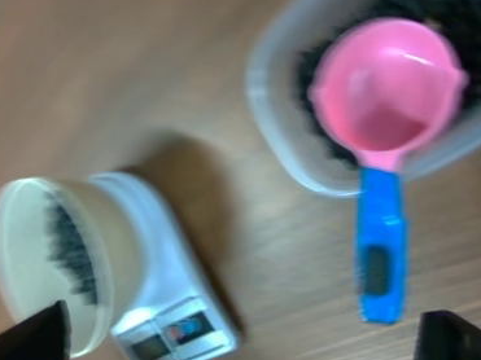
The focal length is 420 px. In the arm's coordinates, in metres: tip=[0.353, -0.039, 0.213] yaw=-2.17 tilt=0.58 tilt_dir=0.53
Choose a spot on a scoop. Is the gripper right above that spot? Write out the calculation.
Scoop: at (390, 79)
Where the gripper would land: (396, 195)
Error right in the picture ≈ -0.012 m
Error up in the picture ≈ 0.061 m
Picture right, in the arm's axes = (cos(yaw), sin(yaw)) = (cos(-2.17), sin(-2.17)) = (-0.564, -0.826)
Picture up, in the arm's axes = (-sin(yaw), cos(yaw)) = (0.826, -0.564)
Move = error right × picture right + error up × picture up = -0.012 × (-0.564, -0.826) + 0.061 × (0.826, -0.564) = (0.057, -0.024) m
New position = tip + move = (0.353, -0.039) + (0.057, -0.024) = (0.410, -0.063) m
Length of the move = √(0.057² + (-0.024)²) = 0.062 m
Lined up (within 0.02 m)? 0.062 ≥ 0.02, so no
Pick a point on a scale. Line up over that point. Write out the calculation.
Scale: at (174, 332)
Where the gripper would land: (396, 195)
Error right in the picture ≈ -0.217 m
Error up in the picture ≈ -0.182 m
Picture right, in the arm's axes = (cos(yaw), sin(yaw)) = (cos(-2.17), sin(-2.17)) = (-0.564, -0.826)
Picture up, in the arm's axes = (-sin(yaw), cos(yaw)) = (0.826, -0.564)
Move = error right × picture right + error up × picture up = -0.217 × (-0.564, -0.826) + (-0.182) × (0.826, -0.564) = (-0.028, 0.282) m
New position = tip + move = (0.353, -0.039) + (-0.028, 0.282) = (0.325, 0.243) m
Length of the move = √((-0.028)² + 0.282²) = 0.283 m
Lined up already (within 0.02 m)? 0.283 ≥ 0.02, so no
